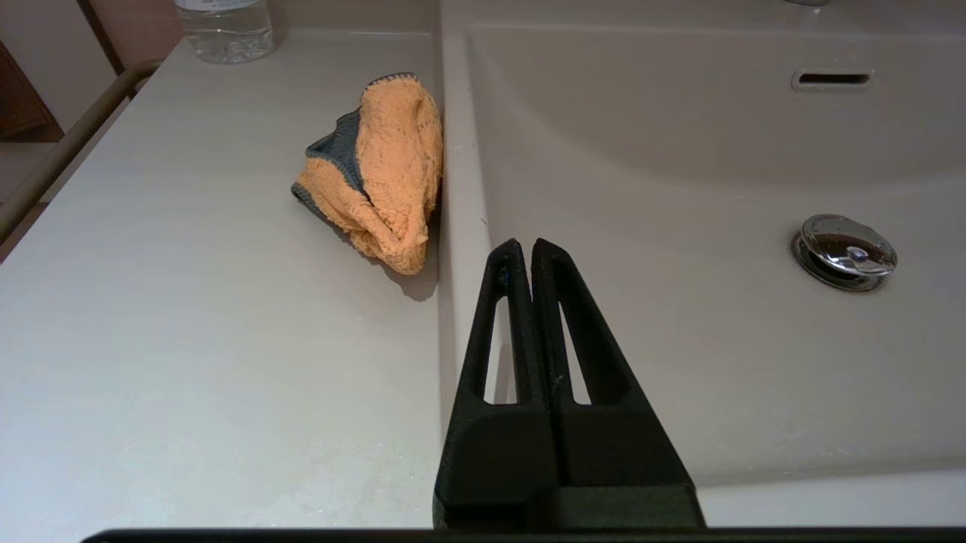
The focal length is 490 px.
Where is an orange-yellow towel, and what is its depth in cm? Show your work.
Position in the image: (367, 183)
Endpoints: (345, 230), (438, 120)
Apparent size = √((438 − 345)² + (230 − 120)²) = 144 px
True size ≈ 7.0 cm
Distance = focal length × true size ÷ apparent size = 490 × 7.0 ÷ 144 = 23.8 cm
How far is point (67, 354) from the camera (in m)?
0.218
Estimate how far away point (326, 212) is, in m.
0.245
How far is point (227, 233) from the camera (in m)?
0.275
